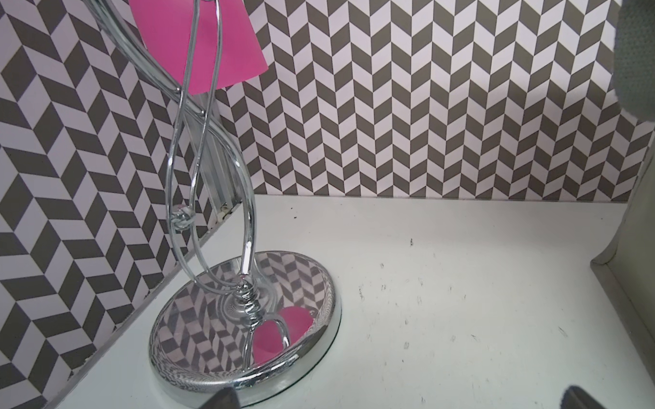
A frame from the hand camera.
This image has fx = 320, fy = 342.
How far away from the viewer does the surface at 354,344 sit, in cm? Leave out the unit.
27.0
Which has the larger depth value, the surface at 171,297 or the surface at 391,319?
surface at 171,297
What's the range from the camera to the surface at 264,94, in cm? Leave out the unit.
49.7
How far does the surface at 391,319 sit from the surface at 264,94, in cm? Leave out the unit.
35.9
Less than 90 cm from the camera: is that where the surface at 410,158 is? (Y/N)
Y.
What distance is the surface at 310,184 from the camera at, in cm? Leave out the unit.
55.1
Can you tell how far the surface at 547,300 is from the camera, in cm? Leave out the unit.
27.6
how far the surface at 354,344 from the surface at 547,300
(Unit: cm) Leave out the unit.
18.2
